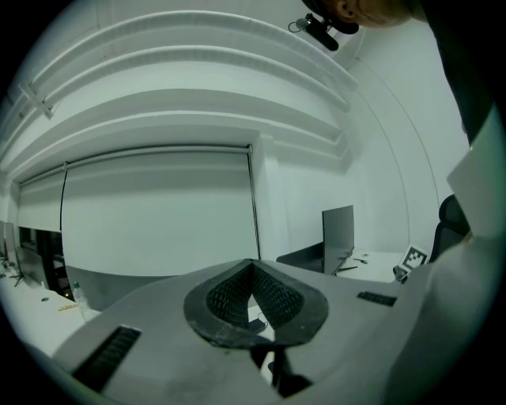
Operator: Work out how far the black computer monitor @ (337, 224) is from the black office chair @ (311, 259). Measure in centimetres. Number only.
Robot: 26.2
